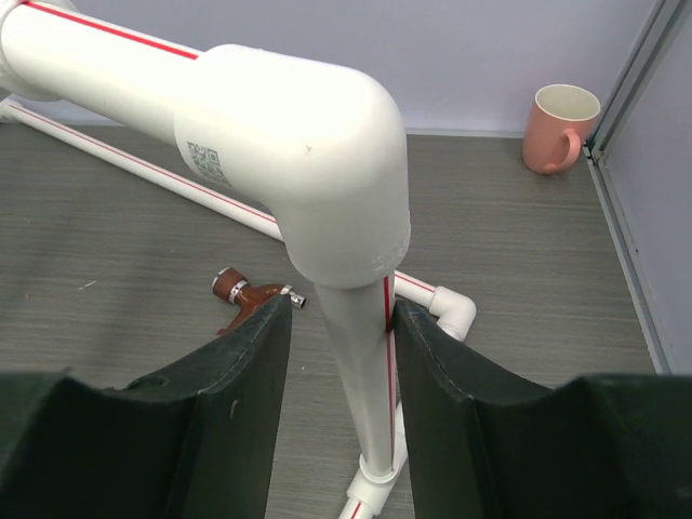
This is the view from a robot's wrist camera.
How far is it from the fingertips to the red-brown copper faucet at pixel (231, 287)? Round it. Right now, the red-brown copper faucet at pixel (231, 287) is 36 cm from the gripper tips.
